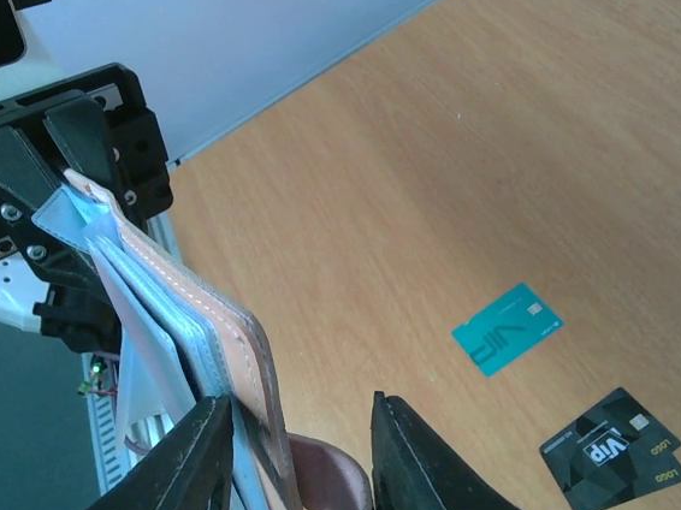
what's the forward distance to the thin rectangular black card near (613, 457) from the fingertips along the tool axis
about 19.0 centimetres
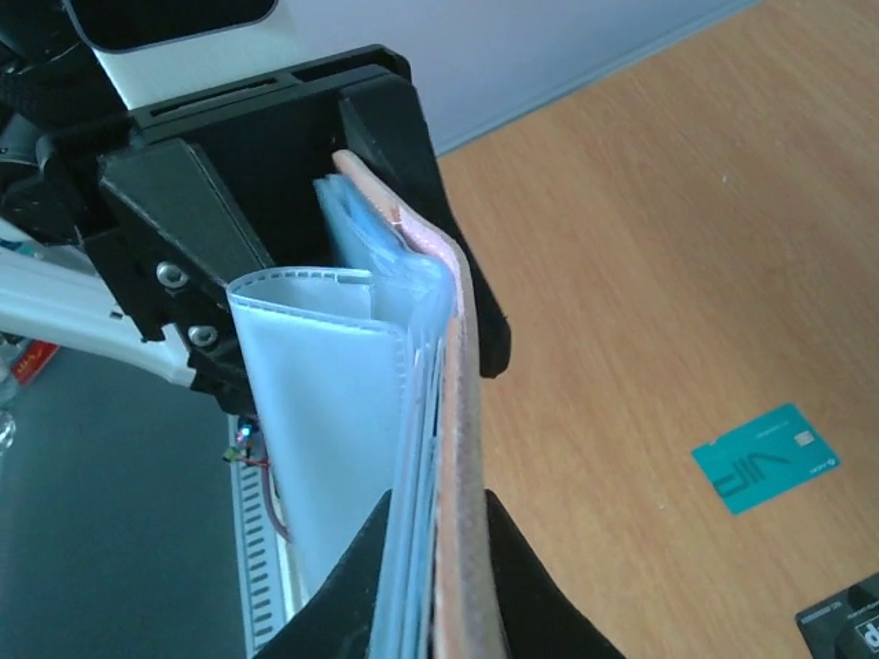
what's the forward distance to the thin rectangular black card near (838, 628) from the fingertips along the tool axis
about 15.6 centimetres
